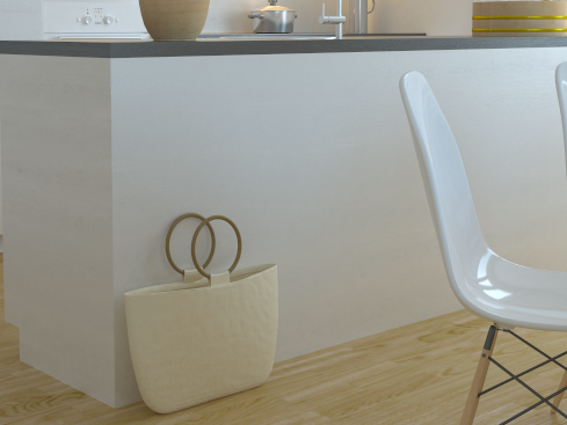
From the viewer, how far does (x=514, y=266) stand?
222 centimetres

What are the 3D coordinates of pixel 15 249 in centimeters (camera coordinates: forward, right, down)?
(303, -79, 11)

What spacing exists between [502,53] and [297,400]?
1.56 m

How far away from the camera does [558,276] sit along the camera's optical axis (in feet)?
7.18

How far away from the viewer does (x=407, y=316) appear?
11.4 feet

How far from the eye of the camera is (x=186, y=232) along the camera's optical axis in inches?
110

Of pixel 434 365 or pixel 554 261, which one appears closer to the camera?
pixel 434 365

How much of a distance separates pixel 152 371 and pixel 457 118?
1485 millimetres

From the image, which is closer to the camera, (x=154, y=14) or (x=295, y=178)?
(x=154, y=14)

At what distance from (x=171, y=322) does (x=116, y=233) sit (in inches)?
10.5

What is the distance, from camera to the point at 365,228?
3.28m

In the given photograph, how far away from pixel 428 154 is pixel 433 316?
5.81 feet

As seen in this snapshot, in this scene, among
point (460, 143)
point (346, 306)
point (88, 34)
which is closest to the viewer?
point (346, 306)

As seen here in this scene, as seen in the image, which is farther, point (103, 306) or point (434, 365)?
point (434, 365)

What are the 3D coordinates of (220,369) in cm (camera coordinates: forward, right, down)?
(275, -17, 41)

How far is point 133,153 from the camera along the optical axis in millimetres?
2635

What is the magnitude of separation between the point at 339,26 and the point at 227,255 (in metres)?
0.82

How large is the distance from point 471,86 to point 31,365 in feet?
5.67

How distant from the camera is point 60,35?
14.7 feet

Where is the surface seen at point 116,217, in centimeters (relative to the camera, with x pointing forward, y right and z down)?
(263, -43, 1)

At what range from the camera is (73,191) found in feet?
9.01

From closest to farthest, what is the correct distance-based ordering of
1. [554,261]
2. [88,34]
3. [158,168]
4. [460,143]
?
1. [158,168]
2. [460,143]
3. [554,261]
4. [88,34]

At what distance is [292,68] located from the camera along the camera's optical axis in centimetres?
298
